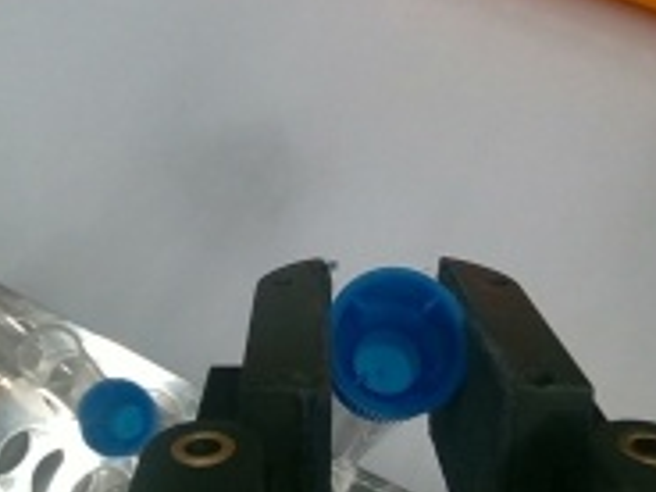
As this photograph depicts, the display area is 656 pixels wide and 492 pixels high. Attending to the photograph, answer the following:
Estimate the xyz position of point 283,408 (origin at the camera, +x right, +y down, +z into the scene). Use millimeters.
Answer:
(-4, 16, 77)

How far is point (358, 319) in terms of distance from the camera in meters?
0.098

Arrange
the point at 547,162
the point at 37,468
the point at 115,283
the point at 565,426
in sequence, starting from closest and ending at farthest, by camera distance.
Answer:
the point at 565,426, the point at 37,468, the point at 115,283, the point at 547,162

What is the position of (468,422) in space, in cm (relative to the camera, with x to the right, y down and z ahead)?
(1.6, 2.1, 9.0)

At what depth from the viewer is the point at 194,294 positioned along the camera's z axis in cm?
30.0

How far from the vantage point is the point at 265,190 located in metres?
0.320

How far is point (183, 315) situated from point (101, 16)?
150 millimetres

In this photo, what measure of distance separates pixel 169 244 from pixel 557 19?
204 mm

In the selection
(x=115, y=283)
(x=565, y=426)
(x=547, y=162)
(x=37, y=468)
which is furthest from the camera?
(x=547, y=162)

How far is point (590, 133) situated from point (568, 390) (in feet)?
0.923

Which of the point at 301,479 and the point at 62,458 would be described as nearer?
the point at 301,479

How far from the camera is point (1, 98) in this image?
0.333 metres

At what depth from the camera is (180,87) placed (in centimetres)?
33.8

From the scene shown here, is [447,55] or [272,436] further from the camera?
[447,55]

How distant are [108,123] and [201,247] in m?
0.072

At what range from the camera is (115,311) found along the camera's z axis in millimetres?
296

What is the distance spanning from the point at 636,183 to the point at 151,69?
0.213 meters

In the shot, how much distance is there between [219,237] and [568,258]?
0.140 meters

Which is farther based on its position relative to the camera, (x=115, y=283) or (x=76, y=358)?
(x=115, y=283)

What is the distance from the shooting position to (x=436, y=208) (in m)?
0.320

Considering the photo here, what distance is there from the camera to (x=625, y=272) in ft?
1.022

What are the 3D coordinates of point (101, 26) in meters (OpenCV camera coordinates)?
(-0.102, -0.098, 0.349)

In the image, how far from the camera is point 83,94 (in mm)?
335
